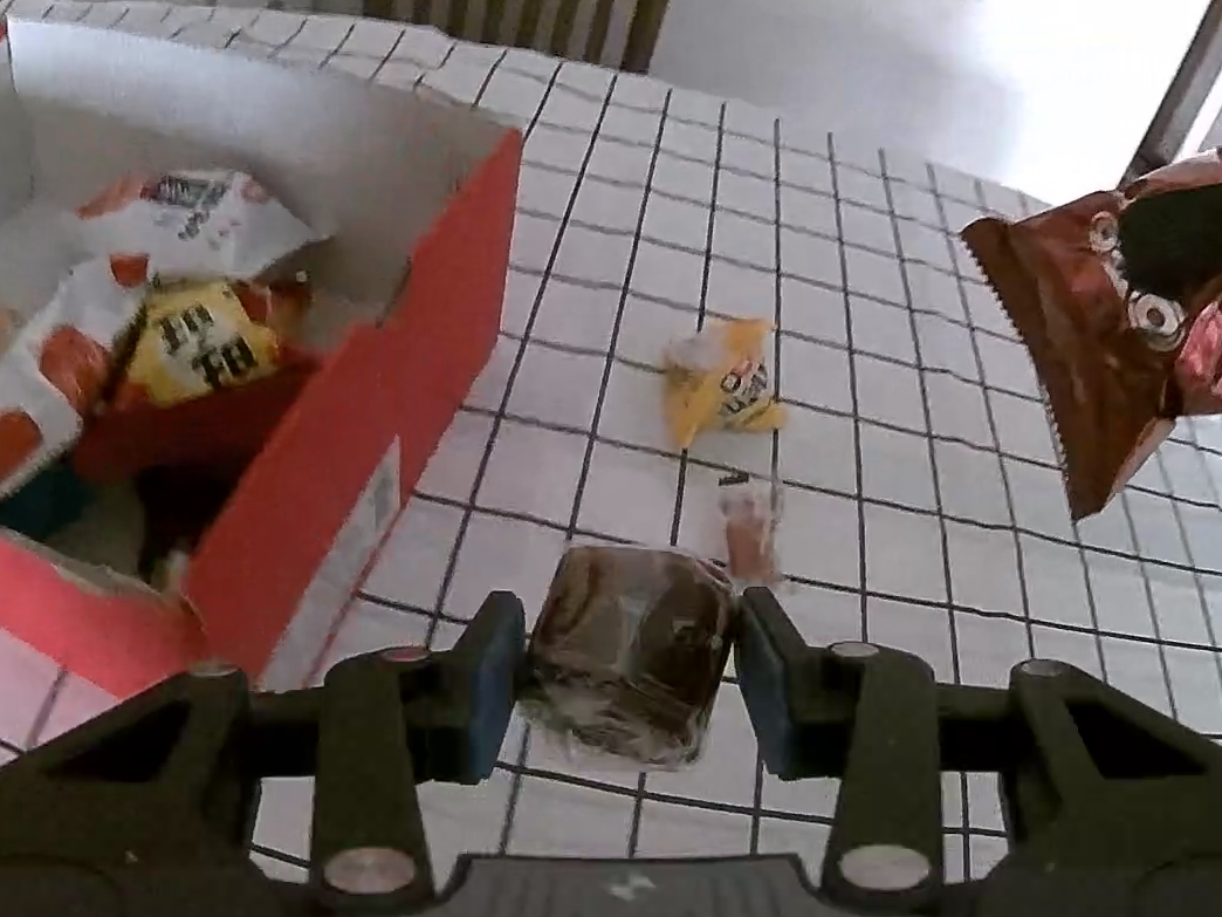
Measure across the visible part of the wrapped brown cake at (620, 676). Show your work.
Actual size ≈ 3.3 cm
Endpoints: (595, 752), (663, 549)
Size in pixels = √((663 - 595)² + (752 - 549)²) = 214 px
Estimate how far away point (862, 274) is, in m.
0.460
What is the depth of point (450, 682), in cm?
9.8
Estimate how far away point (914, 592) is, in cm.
32.1
